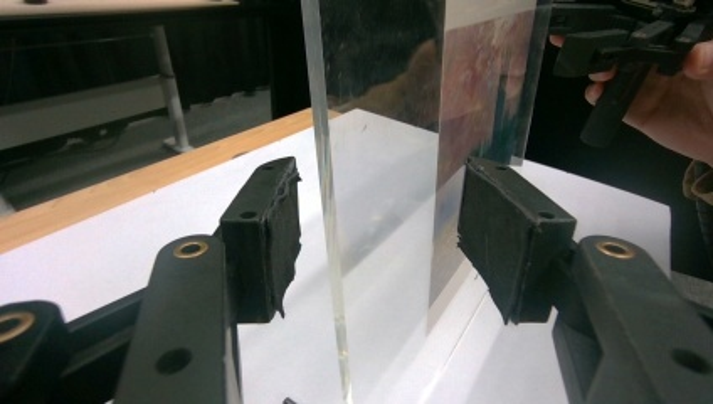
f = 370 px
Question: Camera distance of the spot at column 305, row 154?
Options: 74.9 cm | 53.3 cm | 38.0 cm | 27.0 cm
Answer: 53.3 cm

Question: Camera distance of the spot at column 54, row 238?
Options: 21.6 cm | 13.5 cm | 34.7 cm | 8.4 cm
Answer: 34.7 cm

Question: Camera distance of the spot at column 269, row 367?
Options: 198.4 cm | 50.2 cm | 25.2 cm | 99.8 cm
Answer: 25.2 cm

